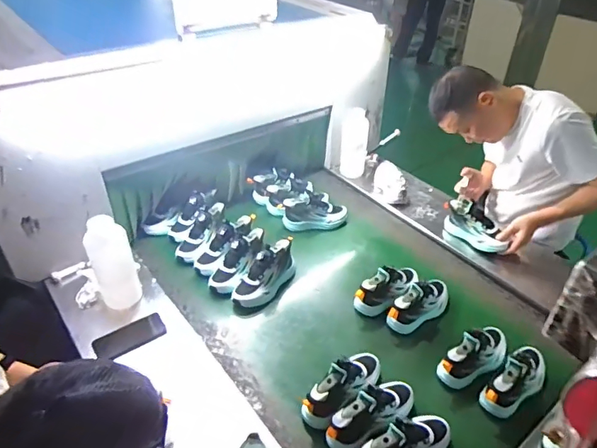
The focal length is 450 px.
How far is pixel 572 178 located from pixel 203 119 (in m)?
1.12

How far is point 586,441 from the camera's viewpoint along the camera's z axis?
0.35 m

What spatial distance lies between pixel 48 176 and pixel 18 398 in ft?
2.29

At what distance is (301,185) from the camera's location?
5.065 feet

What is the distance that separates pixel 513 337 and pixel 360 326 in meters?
0.41

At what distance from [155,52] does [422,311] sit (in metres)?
0.95

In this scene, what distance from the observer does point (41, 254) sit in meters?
1.27

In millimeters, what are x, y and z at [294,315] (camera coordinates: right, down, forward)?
(-9, 253, 1247)

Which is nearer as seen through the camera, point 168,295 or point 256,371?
point 256,371

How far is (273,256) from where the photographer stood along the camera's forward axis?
1234mm

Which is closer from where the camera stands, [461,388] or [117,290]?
[461,388]

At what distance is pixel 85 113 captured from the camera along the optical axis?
1.11 meters

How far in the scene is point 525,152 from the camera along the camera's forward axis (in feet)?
4.42

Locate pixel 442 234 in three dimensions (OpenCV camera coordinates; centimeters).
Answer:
(47.6, 3.4, 146.7)

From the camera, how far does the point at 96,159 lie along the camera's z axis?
1202 mm

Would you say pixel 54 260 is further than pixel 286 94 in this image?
No

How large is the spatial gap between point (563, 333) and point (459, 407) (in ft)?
2.17

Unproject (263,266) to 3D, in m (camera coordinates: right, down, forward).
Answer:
(-0.092, 0.115, 1.225)

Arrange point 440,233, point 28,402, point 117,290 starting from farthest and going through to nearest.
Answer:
1. point 440,233
2. point 117,290
3. point 28,402

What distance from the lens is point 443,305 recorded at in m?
1.20

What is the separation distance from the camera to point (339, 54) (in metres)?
1.50

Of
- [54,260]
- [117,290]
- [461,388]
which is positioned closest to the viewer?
[461,388]

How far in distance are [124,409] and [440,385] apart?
0.72 meters
